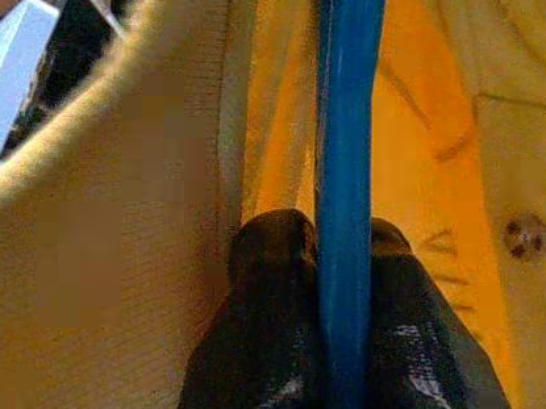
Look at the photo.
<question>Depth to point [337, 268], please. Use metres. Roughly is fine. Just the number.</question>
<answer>0.07</answer>
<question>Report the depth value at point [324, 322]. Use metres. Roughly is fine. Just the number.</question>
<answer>0.06</answer>
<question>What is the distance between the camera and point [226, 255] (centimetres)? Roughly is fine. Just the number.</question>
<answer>9</answer>
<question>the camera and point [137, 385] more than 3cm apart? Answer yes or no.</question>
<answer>yes</answer>
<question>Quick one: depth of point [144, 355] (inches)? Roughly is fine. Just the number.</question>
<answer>3</answer>
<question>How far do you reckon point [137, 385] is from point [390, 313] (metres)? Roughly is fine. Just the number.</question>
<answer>0.04</answer>
